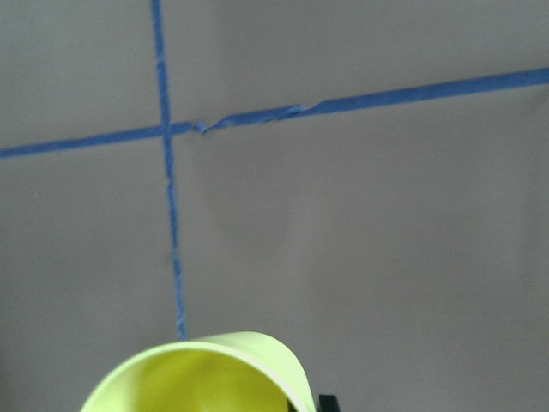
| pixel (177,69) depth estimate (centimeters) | 34.3 |
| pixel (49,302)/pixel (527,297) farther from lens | pixel (49,302) |
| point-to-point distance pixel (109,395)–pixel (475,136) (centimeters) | 26.3 |
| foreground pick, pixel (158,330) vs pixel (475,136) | pixel (475,136) |
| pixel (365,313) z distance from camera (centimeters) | 30.5 |
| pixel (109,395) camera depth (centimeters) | 16.6 |
